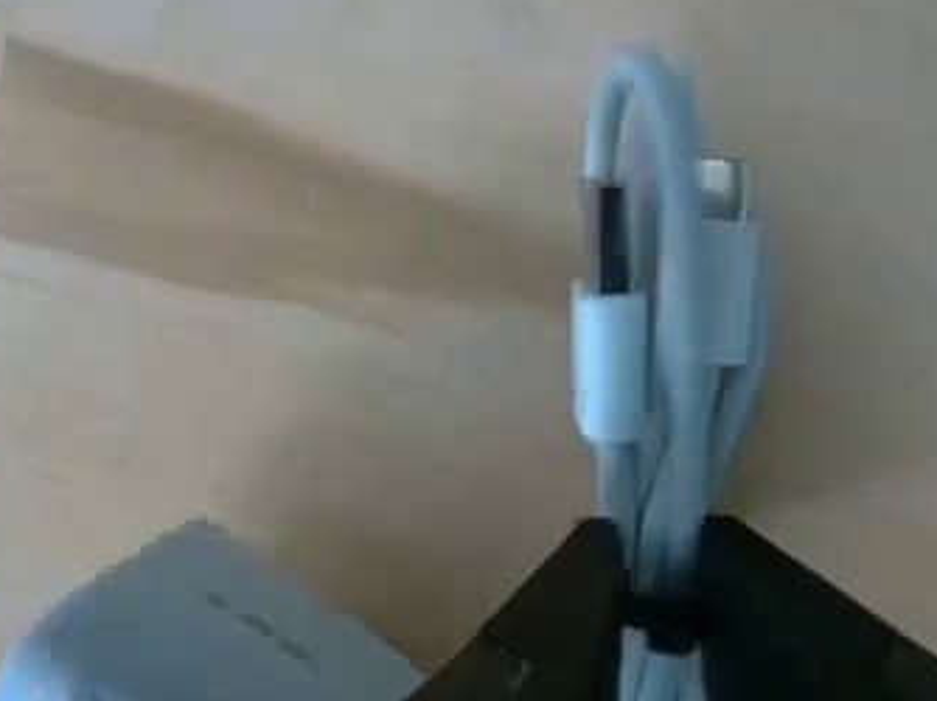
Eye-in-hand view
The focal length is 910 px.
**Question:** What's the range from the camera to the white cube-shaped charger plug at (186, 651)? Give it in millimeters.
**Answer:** 97

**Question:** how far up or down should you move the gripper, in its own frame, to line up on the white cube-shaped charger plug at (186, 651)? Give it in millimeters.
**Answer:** down by 2

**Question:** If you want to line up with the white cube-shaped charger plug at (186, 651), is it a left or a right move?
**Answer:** left

